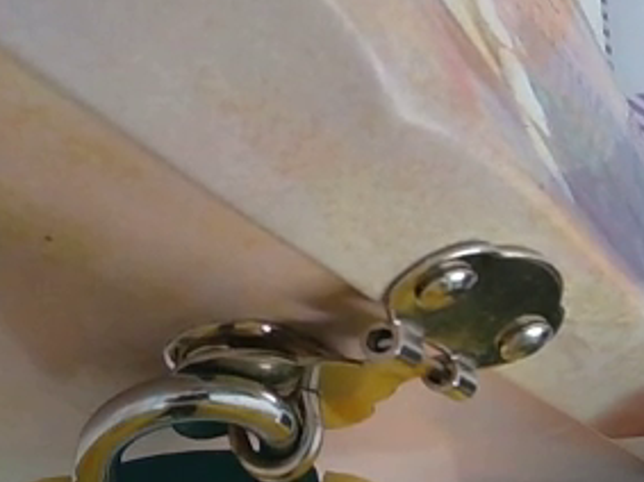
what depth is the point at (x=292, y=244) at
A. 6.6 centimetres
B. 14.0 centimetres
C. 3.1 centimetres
A.
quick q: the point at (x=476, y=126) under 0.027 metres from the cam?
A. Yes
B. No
B.
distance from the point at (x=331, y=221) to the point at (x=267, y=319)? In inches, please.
0.7 inches
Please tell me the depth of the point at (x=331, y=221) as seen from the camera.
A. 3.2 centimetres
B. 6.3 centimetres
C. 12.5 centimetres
B.
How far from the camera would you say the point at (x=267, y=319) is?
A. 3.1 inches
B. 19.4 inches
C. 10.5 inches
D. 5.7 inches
A.
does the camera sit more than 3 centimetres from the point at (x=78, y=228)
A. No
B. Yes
B.
